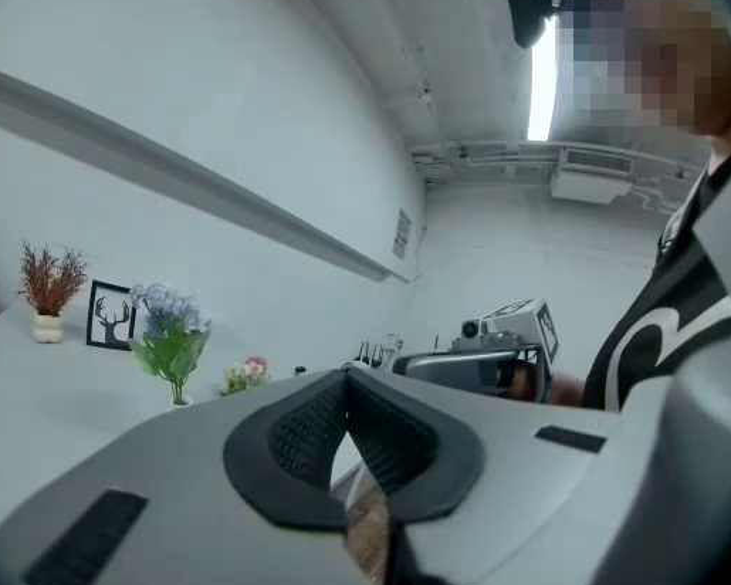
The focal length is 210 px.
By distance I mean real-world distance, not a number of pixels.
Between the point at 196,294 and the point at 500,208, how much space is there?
3508mm

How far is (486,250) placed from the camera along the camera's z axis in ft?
8.874

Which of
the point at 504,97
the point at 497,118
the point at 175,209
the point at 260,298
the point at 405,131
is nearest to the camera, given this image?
the point at 175,209

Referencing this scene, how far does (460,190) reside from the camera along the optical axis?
9.643 ft

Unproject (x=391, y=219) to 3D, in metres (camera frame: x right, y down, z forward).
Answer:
(0.281, -0.778, 2.199)

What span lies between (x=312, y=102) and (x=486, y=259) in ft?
8.793

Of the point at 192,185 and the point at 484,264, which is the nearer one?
the point at 192,185

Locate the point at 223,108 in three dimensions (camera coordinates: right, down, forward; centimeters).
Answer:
(-62.7, -82.2, 63.1)

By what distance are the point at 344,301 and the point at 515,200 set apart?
278.1 cm

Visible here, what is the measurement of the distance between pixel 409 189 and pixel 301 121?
5.930 ft

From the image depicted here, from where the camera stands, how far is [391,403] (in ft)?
0.263

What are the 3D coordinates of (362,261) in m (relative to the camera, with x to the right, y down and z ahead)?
(-0.027, -0.303, 2.102)

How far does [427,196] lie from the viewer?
3.156 meters

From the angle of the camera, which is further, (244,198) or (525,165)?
(525,165)

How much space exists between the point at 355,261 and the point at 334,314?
0.532m

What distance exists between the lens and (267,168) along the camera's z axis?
91.7 centimetres

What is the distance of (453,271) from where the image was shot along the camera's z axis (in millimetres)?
2865

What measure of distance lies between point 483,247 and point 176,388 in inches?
126.47

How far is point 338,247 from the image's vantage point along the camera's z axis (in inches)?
67.70

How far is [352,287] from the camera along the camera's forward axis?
204.1 centimetres

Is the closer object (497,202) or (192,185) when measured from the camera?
(192,185)

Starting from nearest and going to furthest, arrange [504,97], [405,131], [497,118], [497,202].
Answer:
[504,97] → [497,118] → [405,131] → [497,202]

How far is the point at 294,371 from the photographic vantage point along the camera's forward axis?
1.573m
